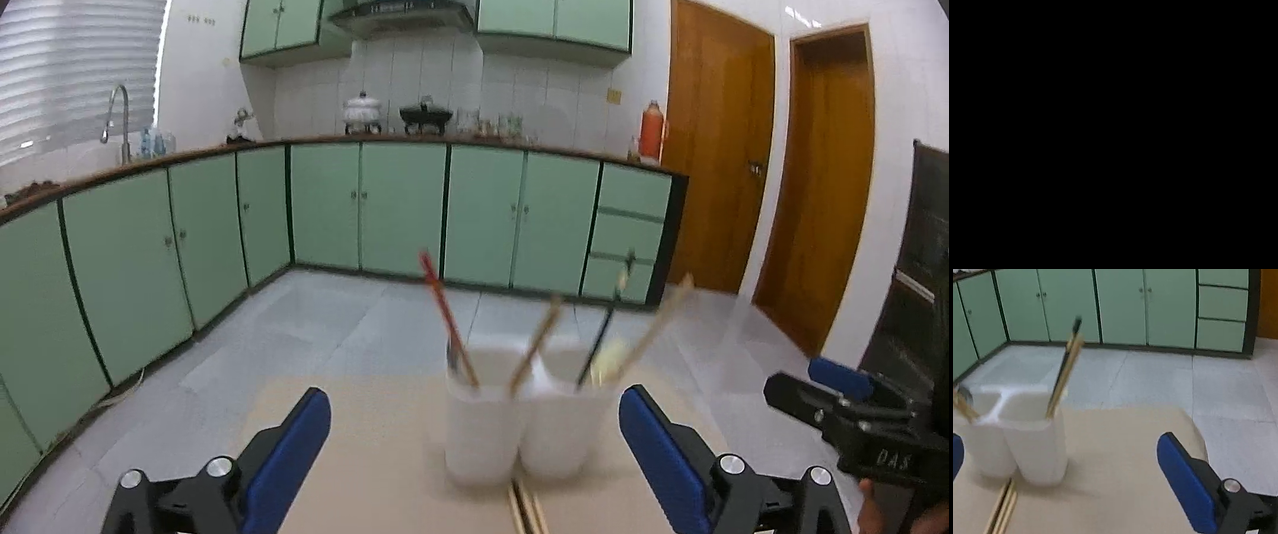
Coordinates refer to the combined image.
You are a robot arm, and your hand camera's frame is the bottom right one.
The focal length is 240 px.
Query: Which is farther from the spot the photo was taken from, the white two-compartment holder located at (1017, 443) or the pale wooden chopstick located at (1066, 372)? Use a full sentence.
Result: Of the white two-compartment holder located at (1017, 443) and the pale wooden chopstick located at (1066, 372), the camera is farther from the white two-compartment holder.
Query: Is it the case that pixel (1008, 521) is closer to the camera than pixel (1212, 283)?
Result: yes
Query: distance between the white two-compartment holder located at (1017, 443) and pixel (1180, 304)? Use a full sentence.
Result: Between the white two-compartment holder located at (1017, 443) and pixel (1180, 304), the distance is 153.3 centimetres.
